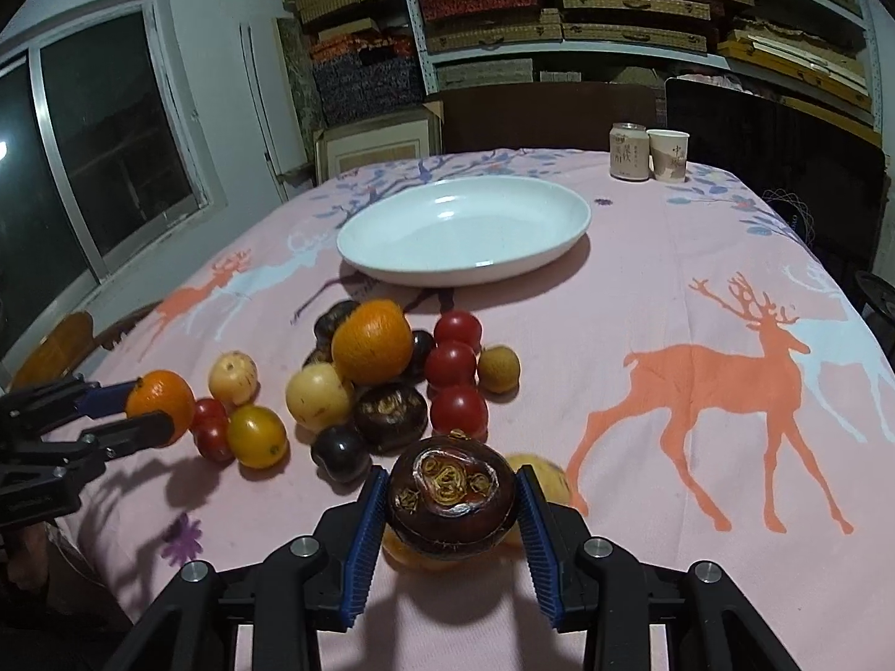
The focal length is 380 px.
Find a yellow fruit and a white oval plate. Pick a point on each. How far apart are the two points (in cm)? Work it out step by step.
Yellow fruit: pixel (373, 345), depth ~ 19.2 cm
White oval plate: pixel (473, 230), depth ~ 38.7 cm
Offset across the image ~ 15.5 cm
Depth offset = 38.7 - 19.2 = 19.5 cm
Total distance = sqrt(offset across the image**2 + depth offset**2) = sqrt(15.5**2 + 19.5**2) = 24.9 cm
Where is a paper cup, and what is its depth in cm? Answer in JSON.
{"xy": [668, 146], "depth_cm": 43.2}
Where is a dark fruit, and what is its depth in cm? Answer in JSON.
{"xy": [339, 450], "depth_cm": 18.3}
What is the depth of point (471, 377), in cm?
21.9
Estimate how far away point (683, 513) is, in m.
0.148
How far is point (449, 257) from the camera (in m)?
0.349
